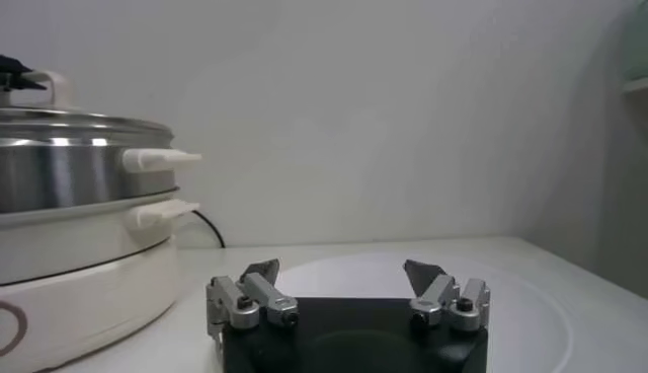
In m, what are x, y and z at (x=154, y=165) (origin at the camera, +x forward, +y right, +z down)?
(0.338, -0.176, -0.025)

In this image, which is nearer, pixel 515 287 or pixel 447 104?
pixel 515 287

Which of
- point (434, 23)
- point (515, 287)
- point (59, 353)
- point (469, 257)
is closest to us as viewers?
point (59, 353)

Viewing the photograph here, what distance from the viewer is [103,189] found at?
31.5 centimetres

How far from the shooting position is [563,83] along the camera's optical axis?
0.658 metres

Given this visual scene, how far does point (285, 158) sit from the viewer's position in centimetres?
67.9

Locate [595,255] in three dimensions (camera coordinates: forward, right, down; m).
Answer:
(0.696, 0.561, 0.137)

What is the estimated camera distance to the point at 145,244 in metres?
0.361

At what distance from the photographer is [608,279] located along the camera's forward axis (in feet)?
2.302

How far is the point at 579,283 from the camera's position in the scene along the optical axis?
44.3 centimetres

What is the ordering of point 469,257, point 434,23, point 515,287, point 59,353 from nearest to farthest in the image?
point 59,353 < point 515,287 < point 469,257 < point 434,23

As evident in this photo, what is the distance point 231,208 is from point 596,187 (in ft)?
2.460

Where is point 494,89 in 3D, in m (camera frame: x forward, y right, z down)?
(0.660, 0.330, -0.199)

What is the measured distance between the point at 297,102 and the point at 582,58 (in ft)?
1.862

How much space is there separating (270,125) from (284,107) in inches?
1.70

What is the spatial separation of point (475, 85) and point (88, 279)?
0.685m

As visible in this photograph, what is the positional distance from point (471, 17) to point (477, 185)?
0.328 metres

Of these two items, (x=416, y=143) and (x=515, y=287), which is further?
(x=416, y=143)

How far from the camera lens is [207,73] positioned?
0.672m

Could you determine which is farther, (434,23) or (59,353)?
(434,23)

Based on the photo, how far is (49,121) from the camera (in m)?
0.285

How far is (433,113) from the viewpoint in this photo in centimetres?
66.5

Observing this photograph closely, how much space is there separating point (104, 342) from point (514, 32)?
2.641 feet
